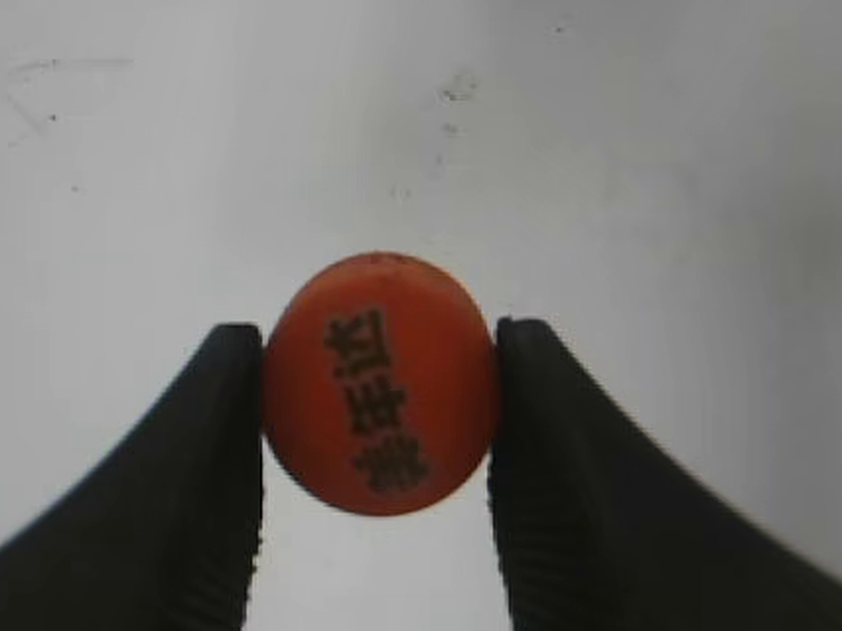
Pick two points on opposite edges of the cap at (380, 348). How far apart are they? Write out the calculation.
True span: about 3.1 cm
Edge pixels: (380, 253), (380, 515)
Span in pixels = 515 - 253 = 262 px
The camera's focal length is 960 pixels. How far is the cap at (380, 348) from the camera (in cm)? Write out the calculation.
Distance from the camera = focal length * true span / span in pixels = 960 * 3.1 / 262 = 11.4 cm
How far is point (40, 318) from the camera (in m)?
0.233
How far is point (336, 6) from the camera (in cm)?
22.1
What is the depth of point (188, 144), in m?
0.227
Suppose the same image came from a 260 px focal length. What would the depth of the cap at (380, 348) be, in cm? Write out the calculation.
Distance from the camera = focal length * true span / span in pixels = 260 * 3.1 / 262 = 3.1 cm
